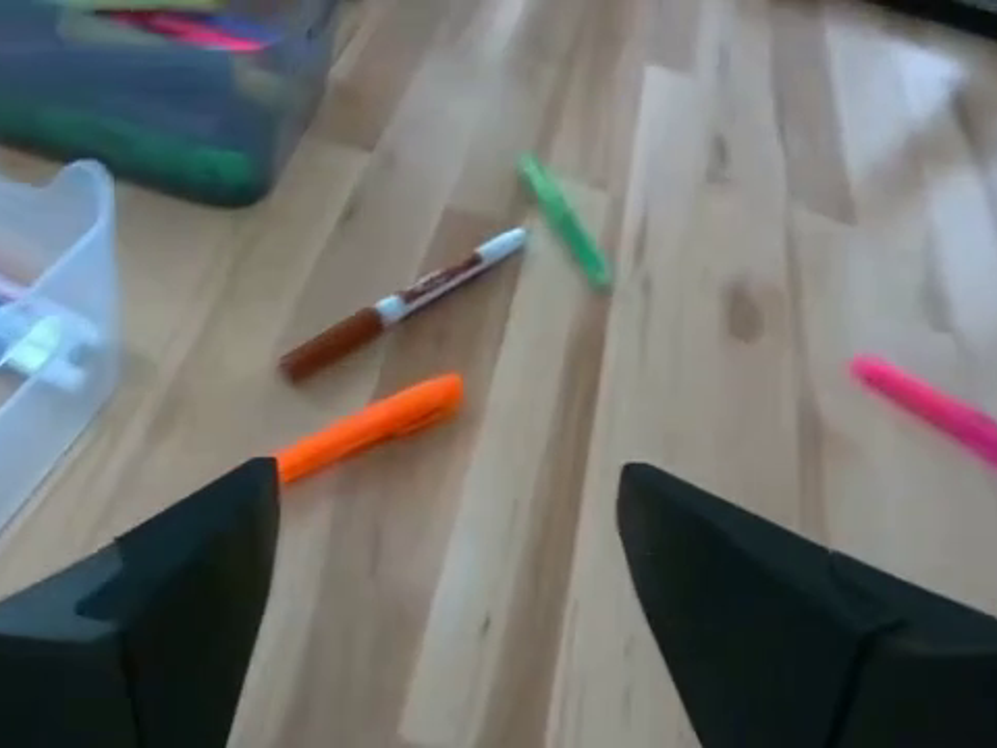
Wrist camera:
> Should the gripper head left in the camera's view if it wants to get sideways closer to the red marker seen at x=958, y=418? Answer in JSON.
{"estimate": "no"}
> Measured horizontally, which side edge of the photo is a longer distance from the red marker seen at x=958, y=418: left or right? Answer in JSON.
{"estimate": "left"}
